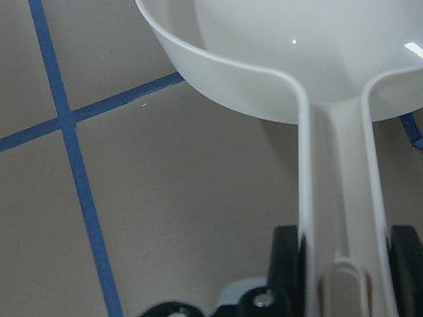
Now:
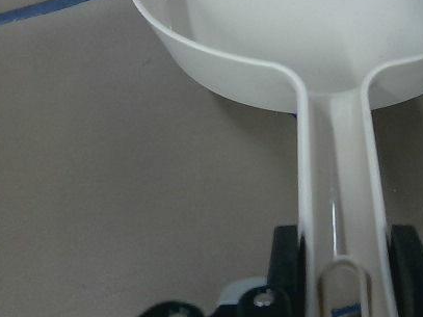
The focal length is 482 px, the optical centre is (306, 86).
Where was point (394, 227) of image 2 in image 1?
on the gripper
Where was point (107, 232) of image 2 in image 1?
hidden
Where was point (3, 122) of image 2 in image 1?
[176, 176]
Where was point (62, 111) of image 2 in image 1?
[226, 162]
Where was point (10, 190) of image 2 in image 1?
[195, 235]
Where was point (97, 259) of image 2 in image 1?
hidden
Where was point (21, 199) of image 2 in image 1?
[205, 241]
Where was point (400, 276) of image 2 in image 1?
on the gripper
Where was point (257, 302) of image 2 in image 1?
on the gripper
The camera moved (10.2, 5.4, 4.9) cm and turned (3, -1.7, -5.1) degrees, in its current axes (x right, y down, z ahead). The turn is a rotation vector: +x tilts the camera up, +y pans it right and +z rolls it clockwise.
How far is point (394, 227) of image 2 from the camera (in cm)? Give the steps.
In image 1: it moves with the camera, so can't triangulate
Depth by eye ~ 15.5 cm
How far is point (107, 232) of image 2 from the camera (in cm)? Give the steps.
In image 1: hidden, so can't triangulate
Depth by eye ~ 28.9 cm
